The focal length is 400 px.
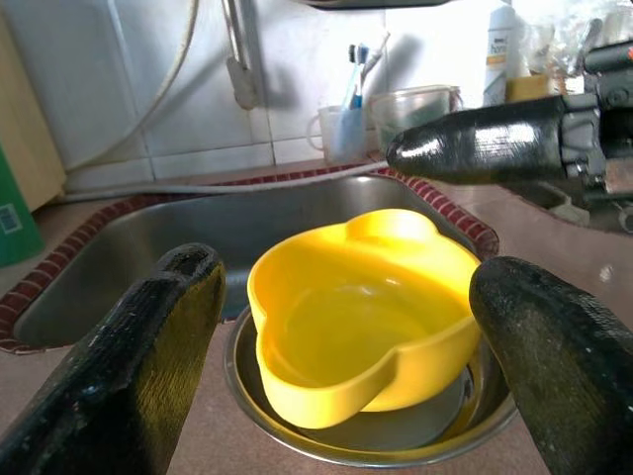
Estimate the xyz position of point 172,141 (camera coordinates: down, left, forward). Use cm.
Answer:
(-14.6, 22.9, 60.6)

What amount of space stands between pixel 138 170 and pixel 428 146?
556 mm

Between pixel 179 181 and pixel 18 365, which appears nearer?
pixel 18 365

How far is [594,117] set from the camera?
0.444 feet

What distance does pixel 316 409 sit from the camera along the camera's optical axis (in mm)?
133

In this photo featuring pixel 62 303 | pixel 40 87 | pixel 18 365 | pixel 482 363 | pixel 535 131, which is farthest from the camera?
pixel 40 87

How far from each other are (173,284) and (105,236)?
476 mm

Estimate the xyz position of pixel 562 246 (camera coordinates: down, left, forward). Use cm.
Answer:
(0.9, -19.2, 31.4)

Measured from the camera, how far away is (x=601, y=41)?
56.9 cm

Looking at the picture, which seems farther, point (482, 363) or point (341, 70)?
point (341, 70)

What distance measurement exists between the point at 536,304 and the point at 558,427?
21 millimetres

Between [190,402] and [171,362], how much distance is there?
0.016 meters

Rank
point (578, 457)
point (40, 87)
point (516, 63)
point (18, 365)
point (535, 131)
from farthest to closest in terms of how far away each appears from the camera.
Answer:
point (516, 63) → point (40, 87) → point (18, 365) → point (535, 131) → point (578, 457)

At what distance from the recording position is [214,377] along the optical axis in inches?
8.81

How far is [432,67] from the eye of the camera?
61.8 centimetres

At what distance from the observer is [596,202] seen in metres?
0.147

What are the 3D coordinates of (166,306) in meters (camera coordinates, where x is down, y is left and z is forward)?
(0.012, 0.027, 0.070)

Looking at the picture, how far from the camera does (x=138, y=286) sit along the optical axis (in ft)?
0.243

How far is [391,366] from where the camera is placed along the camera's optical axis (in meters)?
0.142

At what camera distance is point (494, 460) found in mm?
166

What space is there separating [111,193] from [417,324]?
497mm

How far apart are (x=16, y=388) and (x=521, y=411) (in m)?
0.270

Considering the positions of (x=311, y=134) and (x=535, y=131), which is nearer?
(x=535, y=131)
